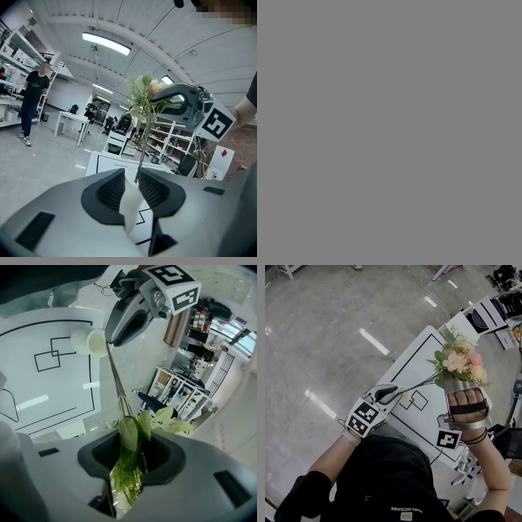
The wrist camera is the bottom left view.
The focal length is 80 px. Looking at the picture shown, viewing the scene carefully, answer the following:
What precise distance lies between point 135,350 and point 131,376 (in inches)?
24.13

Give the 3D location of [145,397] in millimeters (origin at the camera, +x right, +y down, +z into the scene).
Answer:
(534, 133, 2290)

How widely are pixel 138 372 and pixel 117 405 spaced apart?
3.601 feet

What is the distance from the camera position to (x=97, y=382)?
0.428 m

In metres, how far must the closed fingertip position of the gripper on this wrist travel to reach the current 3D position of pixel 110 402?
1.819

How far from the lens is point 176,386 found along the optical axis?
2119 mm

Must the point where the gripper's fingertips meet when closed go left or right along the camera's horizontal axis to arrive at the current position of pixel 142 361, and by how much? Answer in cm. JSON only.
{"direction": "right", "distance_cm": 33.7}

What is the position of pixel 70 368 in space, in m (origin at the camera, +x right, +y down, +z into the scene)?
(-0.259, -0.109, 0.287)

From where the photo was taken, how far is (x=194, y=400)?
198.8cm

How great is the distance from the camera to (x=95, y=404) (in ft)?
1.650

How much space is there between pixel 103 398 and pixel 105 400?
81mm

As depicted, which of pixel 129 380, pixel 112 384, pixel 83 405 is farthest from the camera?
pixel 129 380

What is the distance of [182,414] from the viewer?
2.300 m

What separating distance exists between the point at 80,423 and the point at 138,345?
178.6 cm

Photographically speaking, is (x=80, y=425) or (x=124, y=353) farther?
(x=124, y=353)

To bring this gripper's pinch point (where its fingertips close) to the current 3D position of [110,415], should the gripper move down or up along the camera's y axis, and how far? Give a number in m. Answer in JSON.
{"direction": "down", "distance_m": 0.619}

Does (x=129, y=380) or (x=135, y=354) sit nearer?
(x=135, y=354)

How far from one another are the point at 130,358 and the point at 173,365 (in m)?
2.081

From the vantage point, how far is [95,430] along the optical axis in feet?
6.945

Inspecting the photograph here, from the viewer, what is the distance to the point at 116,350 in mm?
1203

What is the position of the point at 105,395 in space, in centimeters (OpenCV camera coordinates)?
(-50.1, 5.0, 163.1)

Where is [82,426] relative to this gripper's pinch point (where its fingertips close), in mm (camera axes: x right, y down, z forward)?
(-727, 462, 931)

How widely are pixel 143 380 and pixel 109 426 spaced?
5.603ft

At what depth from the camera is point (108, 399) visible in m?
1.762

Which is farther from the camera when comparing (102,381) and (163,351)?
(163,351)

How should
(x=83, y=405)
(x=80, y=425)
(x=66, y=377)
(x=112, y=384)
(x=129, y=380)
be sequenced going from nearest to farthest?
1. (x=66, y=377)
2. (x=83, y=405)
3. (x=80, y=425)
4. (x=112, y=384)
5. (x=129, y=380)

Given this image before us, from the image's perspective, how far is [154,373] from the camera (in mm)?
2515
